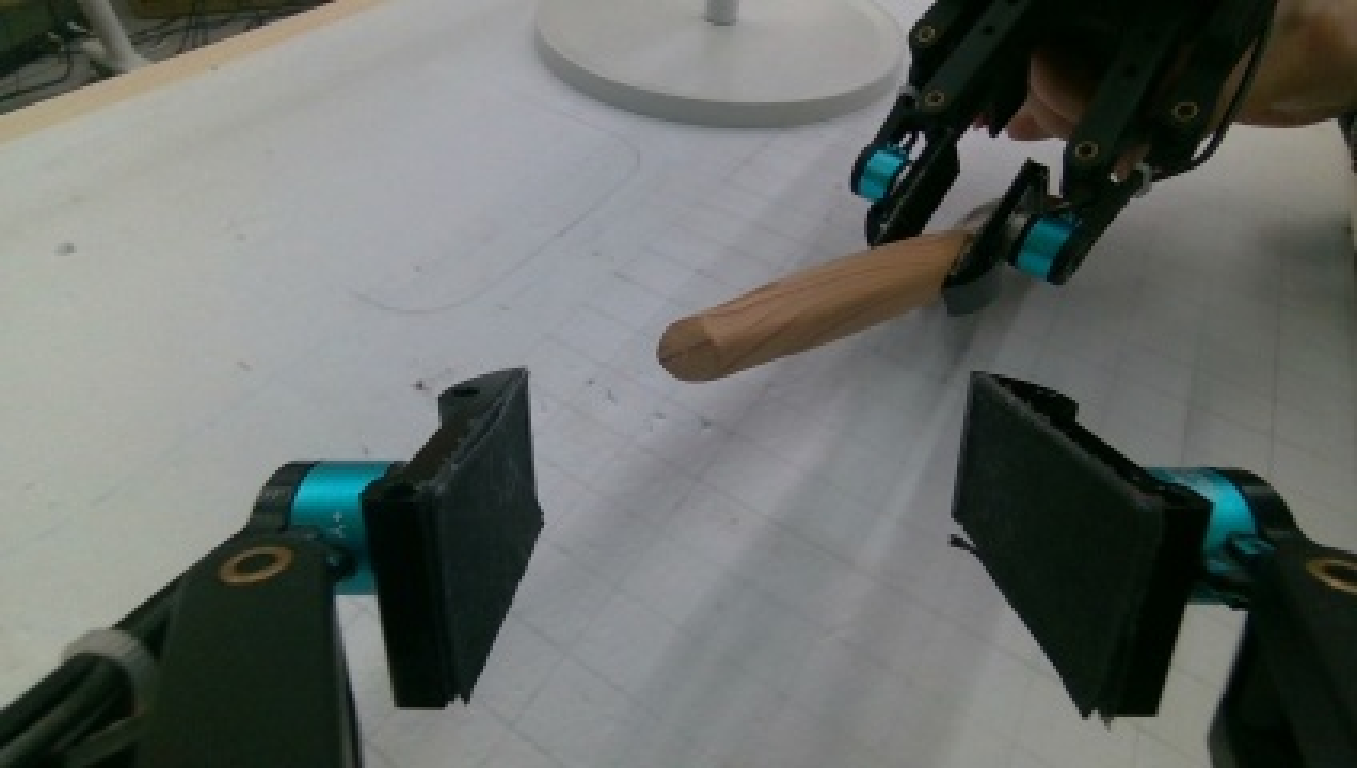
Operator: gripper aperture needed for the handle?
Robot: 1.7 centimeters
